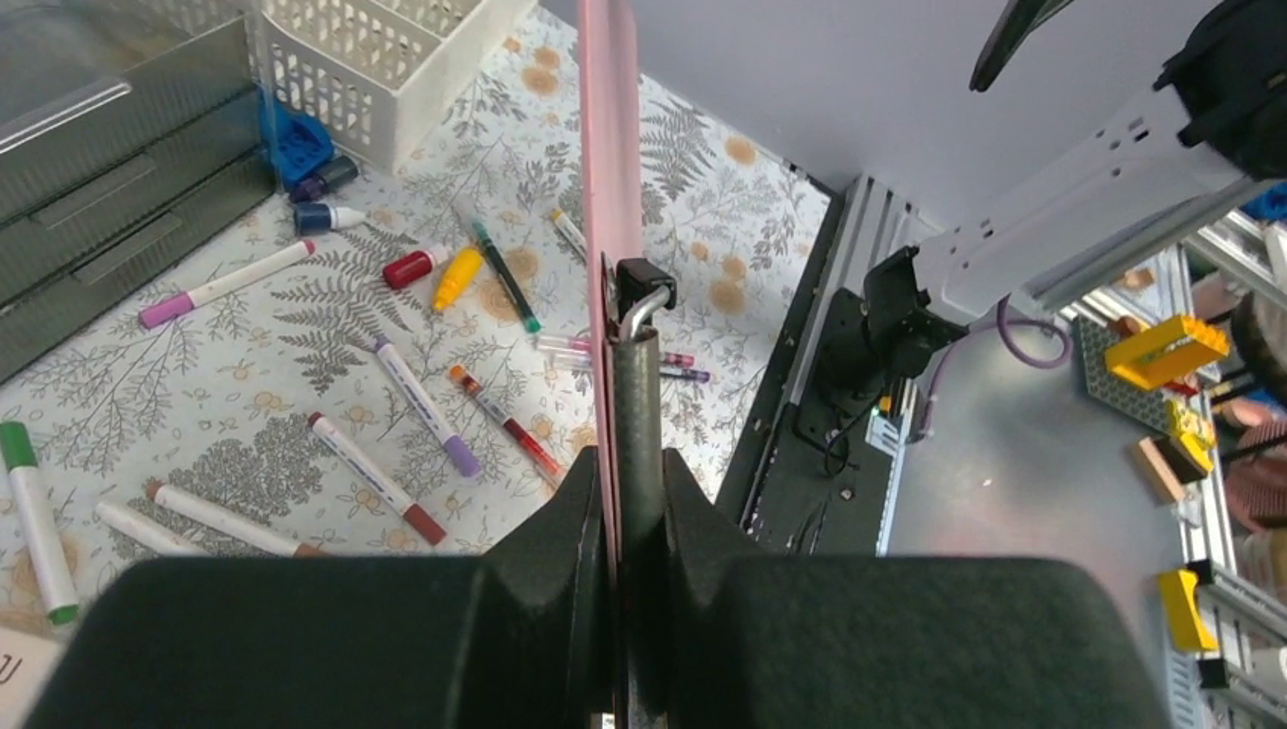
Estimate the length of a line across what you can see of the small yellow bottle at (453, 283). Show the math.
Real span ≈ 6.2 cm
Opposite edges: (435, 310), (476, 249)
Span in pixels = √((476 − 435)² + (310 − 249)²) = 73 px
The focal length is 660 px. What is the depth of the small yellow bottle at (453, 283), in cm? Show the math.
Depth = focal length × real span / span in pixels = 660 × 6.2 / 73 = 56.1 cm
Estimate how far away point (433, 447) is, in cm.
47.1
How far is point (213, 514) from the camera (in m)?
0.392
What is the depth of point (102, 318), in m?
0.427
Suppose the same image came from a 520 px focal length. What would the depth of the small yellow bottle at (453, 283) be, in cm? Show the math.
Depth = focal length × real span / span in pixels = 520 × 6.2 / 73 = 44.2 cm
